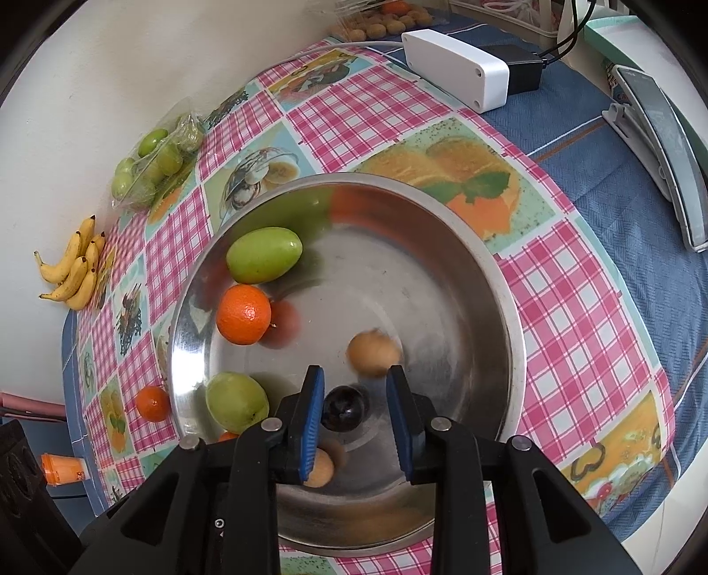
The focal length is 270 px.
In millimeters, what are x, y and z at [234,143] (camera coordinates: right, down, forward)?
(-139, -189, 257)

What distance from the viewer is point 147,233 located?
29.1 cm

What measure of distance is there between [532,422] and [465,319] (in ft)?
0.24

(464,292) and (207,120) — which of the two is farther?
(207,120)

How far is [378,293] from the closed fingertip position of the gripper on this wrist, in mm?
58

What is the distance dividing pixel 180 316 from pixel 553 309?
10.10 inches

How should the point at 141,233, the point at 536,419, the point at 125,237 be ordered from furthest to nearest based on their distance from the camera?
the point at 125,237 > the point at 141,233 > the point at 536,419

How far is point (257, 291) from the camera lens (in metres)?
0.17

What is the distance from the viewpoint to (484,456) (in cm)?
6.7

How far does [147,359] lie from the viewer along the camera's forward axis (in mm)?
239

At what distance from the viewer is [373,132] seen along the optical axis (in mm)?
195

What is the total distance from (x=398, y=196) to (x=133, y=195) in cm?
38.0

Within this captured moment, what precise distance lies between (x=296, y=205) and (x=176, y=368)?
0.506ft

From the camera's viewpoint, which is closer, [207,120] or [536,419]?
[536,419]

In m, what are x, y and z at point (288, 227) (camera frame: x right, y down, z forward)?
(-0.045, -0.054, 0.182)

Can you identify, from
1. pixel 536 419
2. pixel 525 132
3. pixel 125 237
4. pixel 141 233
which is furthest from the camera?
pixel 125 237

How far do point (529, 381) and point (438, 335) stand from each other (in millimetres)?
60

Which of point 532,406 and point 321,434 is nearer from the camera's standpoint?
point 532,406

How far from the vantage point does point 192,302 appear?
0.19 meters

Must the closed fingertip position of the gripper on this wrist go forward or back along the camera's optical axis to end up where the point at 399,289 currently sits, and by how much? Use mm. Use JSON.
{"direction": "forward", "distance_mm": 31}

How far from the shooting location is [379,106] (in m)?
0.20

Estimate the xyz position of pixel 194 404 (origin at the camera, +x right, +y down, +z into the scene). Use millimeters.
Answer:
(-124, 79, 177)

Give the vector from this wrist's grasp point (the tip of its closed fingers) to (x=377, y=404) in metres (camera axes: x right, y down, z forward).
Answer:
(0.013, 0.022, 0.022)

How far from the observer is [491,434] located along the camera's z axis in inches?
4.00

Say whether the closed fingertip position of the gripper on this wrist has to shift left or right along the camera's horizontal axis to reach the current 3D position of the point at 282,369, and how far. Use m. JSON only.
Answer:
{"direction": "left", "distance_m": 0.049}

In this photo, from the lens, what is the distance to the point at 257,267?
0.17 metres

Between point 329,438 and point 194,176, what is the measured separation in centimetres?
32.7
